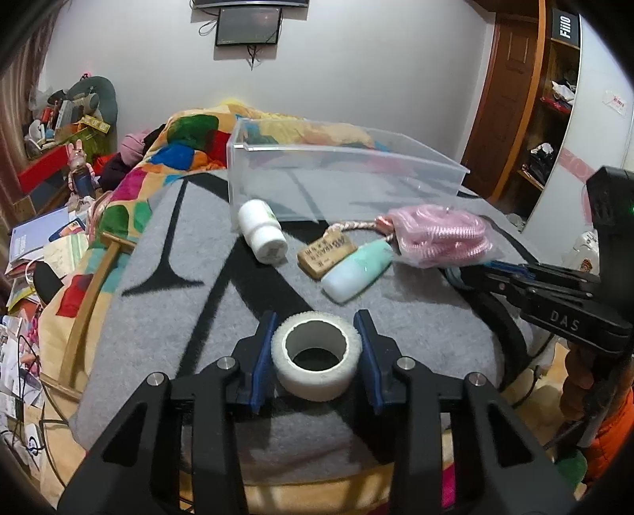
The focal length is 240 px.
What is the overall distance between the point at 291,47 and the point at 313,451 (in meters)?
1.838

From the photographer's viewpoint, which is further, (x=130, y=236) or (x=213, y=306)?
(x=130, y=236)

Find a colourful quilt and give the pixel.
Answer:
(178, 147)

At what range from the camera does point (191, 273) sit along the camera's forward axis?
15.9 centimetres

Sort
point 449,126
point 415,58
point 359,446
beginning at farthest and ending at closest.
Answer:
point 449,126
point 415,58
point 359,446

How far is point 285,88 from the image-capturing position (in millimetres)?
1387

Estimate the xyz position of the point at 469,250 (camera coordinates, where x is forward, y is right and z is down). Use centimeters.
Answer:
(14.3, 10.4, -0.4)

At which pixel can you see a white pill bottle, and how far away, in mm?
(262, 230), 170 mm

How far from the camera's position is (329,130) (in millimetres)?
314

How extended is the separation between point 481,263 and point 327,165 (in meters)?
0.145

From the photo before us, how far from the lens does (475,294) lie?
0.173 m

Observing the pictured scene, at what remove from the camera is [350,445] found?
0.299 feet

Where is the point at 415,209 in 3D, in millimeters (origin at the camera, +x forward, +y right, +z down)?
(210, 91, -43)

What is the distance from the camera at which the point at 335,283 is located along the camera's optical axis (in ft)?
0.506

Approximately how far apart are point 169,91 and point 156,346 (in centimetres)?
178.0

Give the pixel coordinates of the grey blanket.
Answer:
[178,317]

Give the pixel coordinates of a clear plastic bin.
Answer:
(345,178)

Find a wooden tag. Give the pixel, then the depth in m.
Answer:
[327,256], 0.174 m

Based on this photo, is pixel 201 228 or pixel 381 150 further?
pixel 381 150

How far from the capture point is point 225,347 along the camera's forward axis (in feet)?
0.397

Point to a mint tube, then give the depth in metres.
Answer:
[357,273], 0.163 metres

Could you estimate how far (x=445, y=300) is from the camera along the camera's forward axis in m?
0.166

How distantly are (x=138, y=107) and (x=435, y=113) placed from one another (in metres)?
2.406
